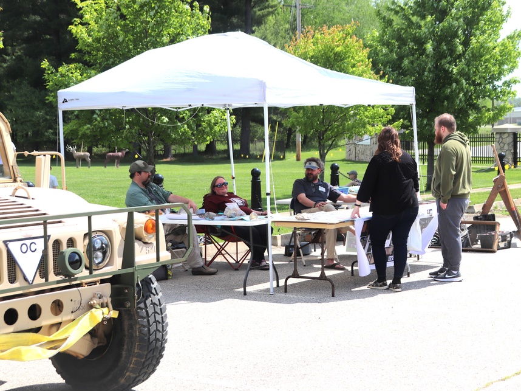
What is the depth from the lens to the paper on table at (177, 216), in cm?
941.4
